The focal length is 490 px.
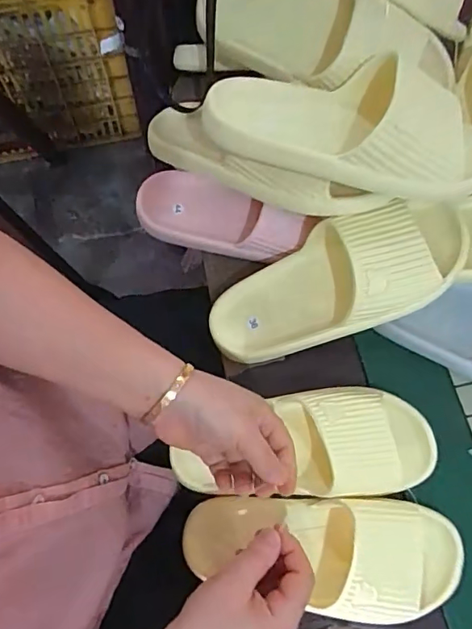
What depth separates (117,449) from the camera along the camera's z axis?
442 mm

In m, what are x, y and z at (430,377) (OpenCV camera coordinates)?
(0.194, 0.064, 0.502)

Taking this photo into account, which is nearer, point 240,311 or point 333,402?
point 333,402

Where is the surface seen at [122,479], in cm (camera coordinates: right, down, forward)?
(-9.9, 14.3, 41.6)

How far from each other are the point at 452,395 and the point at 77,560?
0.38m

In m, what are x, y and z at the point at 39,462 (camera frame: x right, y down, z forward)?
(-0.143, 0.108, 0.348)

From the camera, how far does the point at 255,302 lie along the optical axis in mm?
496

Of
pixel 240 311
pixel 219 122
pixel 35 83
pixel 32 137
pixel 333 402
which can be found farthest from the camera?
pixel 32 137

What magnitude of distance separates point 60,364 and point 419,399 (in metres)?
0.35

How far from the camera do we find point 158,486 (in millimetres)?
470

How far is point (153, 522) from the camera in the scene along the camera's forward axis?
0.45 metres

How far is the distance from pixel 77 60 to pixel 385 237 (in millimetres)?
804

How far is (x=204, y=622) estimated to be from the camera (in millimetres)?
328

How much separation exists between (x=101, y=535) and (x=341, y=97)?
41.6cm

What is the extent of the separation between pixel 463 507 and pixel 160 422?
1.006 feet

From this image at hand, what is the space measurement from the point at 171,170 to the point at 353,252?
22.9cm

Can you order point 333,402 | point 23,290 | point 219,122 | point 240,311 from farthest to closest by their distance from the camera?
point 240,311, point 333,402, point 219,122, point 23,290

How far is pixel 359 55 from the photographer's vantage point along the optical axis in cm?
44.0

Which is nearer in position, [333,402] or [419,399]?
[333,402]

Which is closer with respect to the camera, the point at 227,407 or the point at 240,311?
the point at 227,407

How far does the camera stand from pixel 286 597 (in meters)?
0.34

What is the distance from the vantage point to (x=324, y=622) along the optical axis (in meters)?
0.42

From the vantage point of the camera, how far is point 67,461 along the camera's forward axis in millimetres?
377
